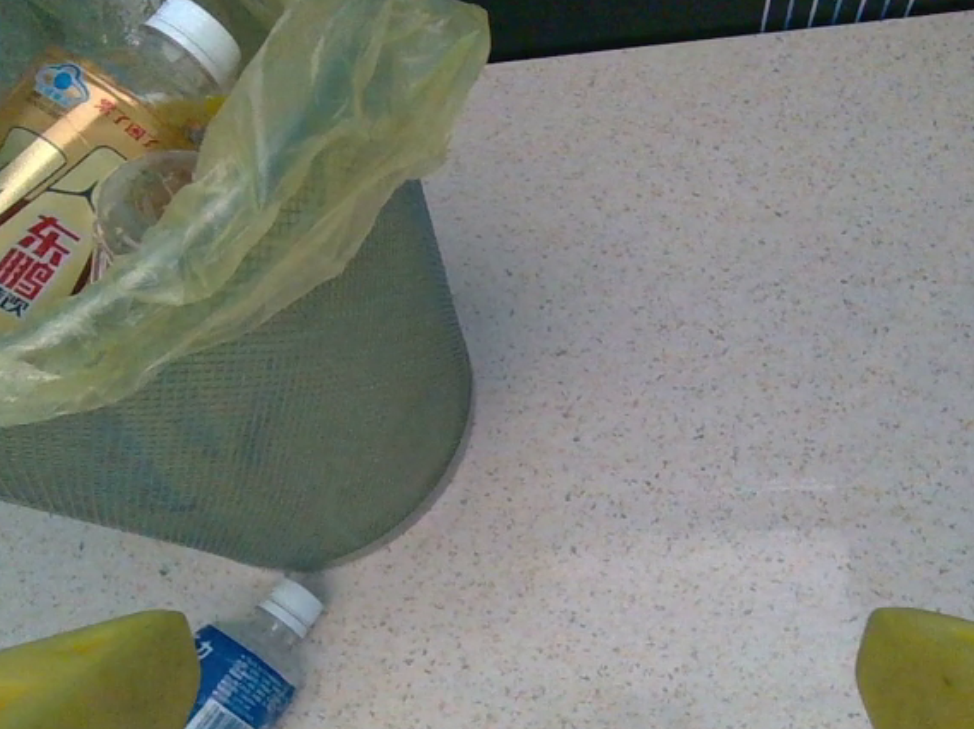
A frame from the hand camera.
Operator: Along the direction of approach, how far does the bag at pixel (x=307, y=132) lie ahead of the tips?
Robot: 8.4 cm in the pointing direction.
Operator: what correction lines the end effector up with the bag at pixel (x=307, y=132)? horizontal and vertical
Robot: 4.6 cm left and 6.0 cm up should do it.
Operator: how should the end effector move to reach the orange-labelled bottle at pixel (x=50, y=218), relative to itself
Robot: The move is 15.0 cm left, 2.9 cm up and 14.6 cm forward.
